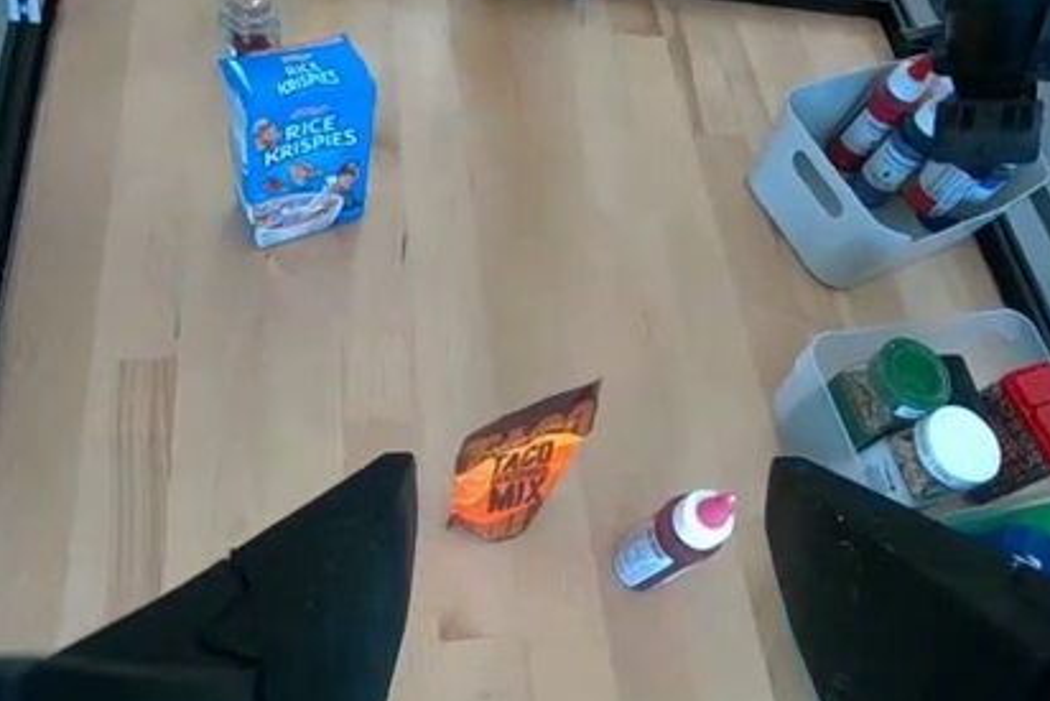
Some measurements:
Hit the blue cereal box at (304,85) from its left side, as seen in the image: would it move toward the picture's middle?
1) no
2) yes
Answer: 2
Imagine wiping the image blank with a sideways stroke beginning at the right border. Does the blue cereal box at (304,85) vanish ahead of the centre point?
1) no
2) yes
Answer: 1
